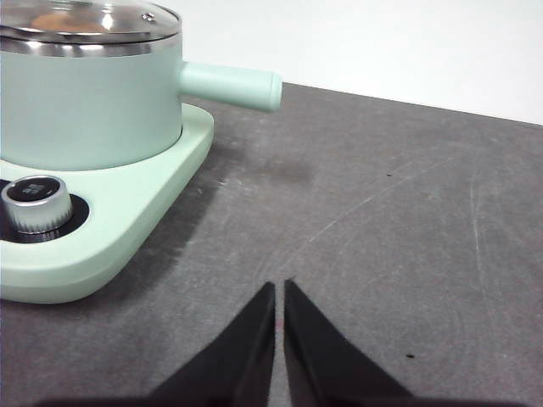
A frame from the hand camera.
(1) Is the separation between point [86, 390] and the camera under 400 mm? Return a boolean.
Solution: True
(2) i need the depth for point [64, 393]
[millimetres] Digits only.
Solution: 202
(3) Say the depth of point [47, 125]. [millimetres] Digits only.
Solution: 255
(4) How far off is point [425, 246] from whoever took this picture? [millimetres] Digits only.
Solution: 348
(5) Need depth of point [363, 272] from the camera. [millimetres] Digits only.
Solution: 308
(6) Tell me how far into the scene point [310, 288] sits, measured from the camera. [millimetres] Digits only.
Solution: 287
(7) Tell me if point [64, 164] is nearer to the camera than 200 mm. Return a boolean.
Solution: False
